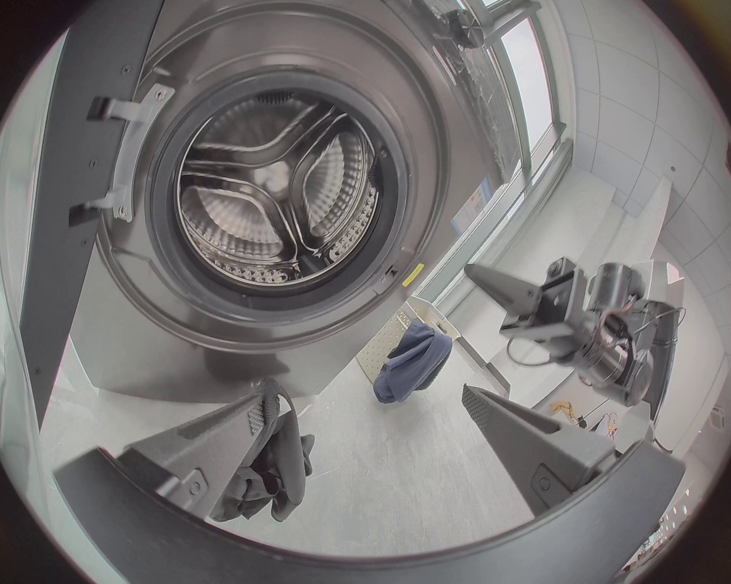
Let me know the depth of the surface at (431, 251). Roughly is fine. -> 14 inches.
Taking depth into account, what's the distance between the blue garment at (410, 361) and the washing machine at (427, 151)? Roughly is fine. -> 24 inches.
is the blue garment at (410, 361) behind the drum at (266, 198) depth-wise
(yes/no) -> Yes.
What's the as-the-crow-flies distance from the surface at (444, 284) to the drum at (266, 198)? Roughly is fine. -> 81 inches.
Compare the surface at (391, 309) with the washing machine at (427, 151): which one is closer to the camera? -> The washing machine at (427, 151).
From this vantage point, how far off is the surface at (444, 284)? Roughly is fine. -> 84 inches.
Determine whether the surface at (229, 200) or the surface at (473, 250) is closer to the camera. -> The surface at (229, 200).
